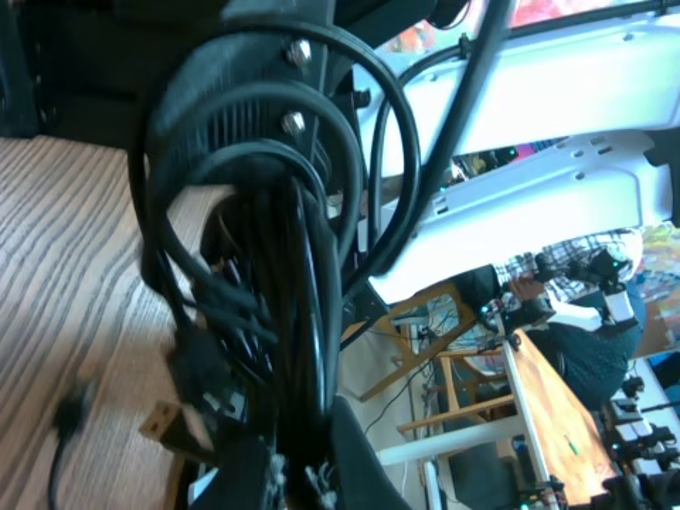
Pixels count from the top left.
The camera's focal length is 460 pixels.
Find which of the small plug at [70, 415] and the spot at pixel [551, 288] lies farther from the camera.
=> the spot at pixel [551, 288]
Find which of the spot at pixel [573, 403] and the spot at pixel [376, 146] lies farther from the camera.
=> the spot at pixel [573, 403]
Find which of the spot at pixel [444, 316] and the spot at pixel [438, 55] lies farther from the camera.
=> the spot at pixel [444, 316]
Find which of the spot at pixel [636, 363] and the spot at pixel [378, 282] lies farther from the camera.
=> the spot at pixel [636, 363]
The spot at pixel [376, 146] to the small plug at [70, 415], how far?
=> 0.254 meters
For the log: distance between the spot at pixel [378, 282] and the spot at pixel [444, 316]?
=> 2.041 meters
